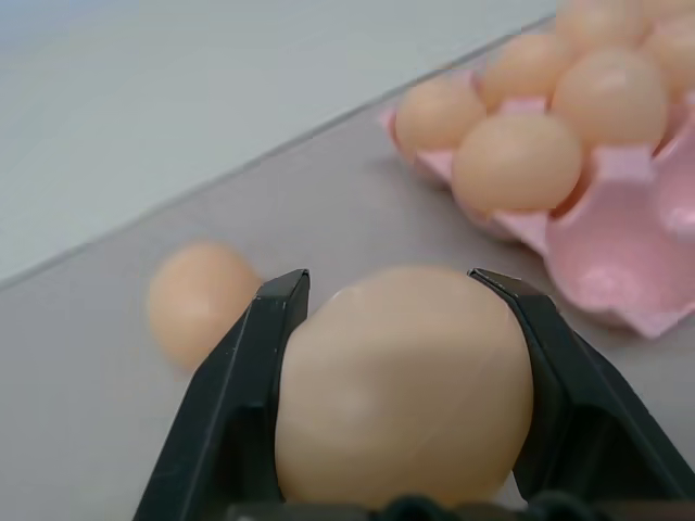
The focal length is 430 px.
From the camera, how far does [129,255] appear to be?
20.6cm

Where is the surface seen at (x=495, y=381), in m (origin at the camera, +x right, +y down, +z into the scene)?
(0.022, 0.018, 0.064)

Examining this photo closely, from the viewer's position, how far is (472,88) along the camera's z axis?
0.195m

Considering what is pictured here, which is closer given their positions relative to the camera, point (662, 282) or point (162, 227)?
point (662, 282)

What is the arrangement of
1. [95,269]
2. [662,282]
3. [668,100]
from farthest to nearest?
1. [95,269]
2. [668,100]
3. [662,282]

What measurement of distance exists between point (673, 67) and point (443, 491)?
0.615ft

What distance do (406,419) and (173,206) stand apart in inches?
7.90

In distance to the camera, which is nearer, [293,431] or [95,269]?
[293,431]

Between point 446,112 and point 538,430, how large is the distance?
13.8cm

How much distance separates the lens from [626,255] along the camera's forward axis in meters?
0.145

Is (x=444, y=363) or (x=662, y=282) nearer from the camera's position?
(x=444, y=363)

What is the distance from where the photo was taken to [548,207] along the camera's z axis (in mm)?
148

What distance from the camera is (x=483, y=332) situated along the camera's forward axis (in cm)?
6.7

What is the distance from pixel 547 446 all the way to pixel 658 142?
145mm

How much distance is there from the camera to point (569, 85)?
0.163 metres

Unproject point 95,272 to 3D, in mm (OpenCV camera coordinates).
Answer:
(-120, 5, 202)

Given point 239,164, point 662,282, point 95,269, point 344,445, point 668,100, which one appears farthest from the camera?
point 239,164

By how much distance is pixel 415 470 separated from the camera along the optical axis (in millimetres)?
62

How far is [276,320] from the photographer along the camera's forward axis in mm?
76

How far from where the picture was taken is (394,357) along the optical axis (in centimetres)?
6.4

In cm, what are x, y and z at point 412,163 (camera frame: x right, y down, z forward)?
(2.8, -4.3, 18.6)

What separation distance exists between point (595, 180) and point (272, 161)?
0.526 ft

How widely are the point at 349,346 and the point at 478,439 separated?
0.023 metres
